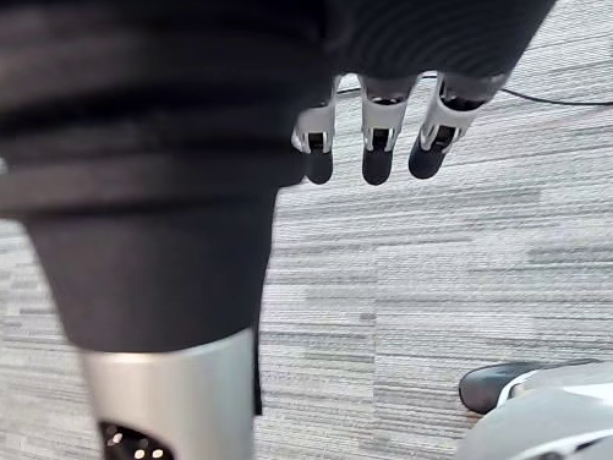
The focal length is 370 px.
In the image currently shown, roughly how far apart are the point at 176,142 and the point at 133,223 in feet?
0.038

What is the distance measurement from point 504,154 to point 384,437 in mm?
489

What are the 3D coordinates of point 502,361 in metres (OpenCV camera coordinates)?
(0.288, 0.193, 0.515)

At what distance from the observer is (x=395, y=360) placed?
572mm

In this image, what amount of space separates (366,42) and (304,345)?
0.609 meters

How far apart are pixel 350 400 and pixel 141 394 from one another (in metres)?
0.596

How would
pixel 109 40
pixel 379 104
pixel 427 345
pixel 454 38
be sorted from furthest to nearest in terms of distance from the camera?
pixel 427 345 > pixel 379 104 > pixel 454 38 > pixel 109 40

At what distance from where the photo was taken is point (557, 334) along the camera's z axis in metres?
0.503

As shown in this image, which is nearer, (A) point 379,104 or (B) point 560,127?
(A) point 379,104

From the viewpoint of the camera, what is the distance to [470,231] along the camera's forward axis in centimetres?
58.1

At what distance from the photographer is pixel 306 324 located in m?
0.640

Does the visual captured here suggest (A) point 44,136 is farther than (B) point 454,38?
No

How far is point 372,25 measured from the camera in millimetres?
68

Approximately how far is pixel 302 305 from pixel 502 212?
0.362 meters

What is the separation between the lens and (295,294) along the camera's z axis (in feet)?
2.169

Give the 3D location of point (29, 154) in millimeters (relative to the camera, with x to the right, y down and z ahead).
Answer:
(-34, -9, 48)

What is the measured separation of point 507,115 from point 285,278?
0.461m

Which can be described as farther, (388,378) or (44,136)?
(388,378)

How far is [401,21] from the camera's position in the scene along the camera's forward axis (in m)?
0.069

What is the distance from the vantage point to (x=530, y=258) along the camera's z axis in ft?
1.777

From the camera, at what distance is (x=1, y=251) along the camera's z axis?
0.989 meters

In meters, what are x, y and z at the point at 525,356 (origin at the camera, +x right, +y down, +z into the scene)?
(0.318, 0.183, 0.508)

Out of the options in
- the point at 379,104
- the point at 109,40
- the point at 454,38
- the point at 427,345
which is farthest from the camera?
the point at 427,345
